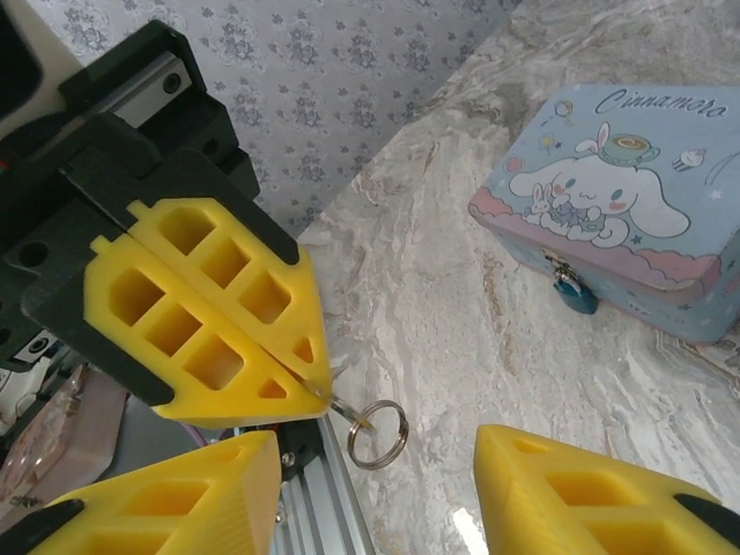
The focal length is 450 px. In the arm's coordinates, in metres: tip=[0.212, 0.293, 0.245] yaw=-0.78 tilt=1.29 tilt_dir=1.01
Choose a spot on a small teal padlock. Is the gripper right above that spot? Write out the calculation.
Small teal padlock: pixel (575, 296)
Going straight down, the gripper lands: below the picture
Gap right in the picture ~ 0.024 m
Gap up in the picture ~ 0.166 m
Picture right, in the arm's axes = (cos(yaw), sin(yaw)) = (cos(-0.78), sin(-0.78)) = (0.711, -0.703)
Picture up, in the arm's axes = (-sin(yaw), cos(yaw)) = (0.703, 0.711)
Move = gap right * picture right + gap up * picture up = 0.024 * (0.711, -0.703) + 0.166 * (0.703, 0.711) = (0.134, 0.101) m
Goal = tip + move = (0.212, 0.293) + (0.134, 0.101) = (0.346, 0.394) m
Distance to move = sqrt(0.134**2 + 0.101**2) = 0.168 m
Lined up (within 0.02 m)? 0.168 >= 0.02, so no
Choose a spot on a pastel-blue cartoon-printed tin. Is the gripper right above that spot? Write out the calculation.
Pastel-blue cartoon-printed tin: pixel (613, 197)
Going straight down, the gripper lands: below the picture
Gap right in the picture ~ 0.072 m
Gap up in the picture ~ 0.183 m
Picture right, in the arm's axes = (cos(yaw), sin(yaw)) = (cos(-0.78), sin(-0.78)) = (0.711, -0.703)
Picture up, in the arm's axes = (-sin(yaw), cos(yaw)) = (0.703, 0.711)
Move = gap right * picture right + gap up * picture up = 0.072 * (0.711, -0.703) + 0.183 * (0.703, 0.711) = (0.180, 0.079) m
Goal = tip + move = (0.212, 0.293) + (0.180, 0.079) = (0.392, 0.372) m
Distance to move = sqrt(0.180**2 + 0.079**2) = 0.197 m
Lined up (within 0.02 m)? 0.197 >= 0.02, so no
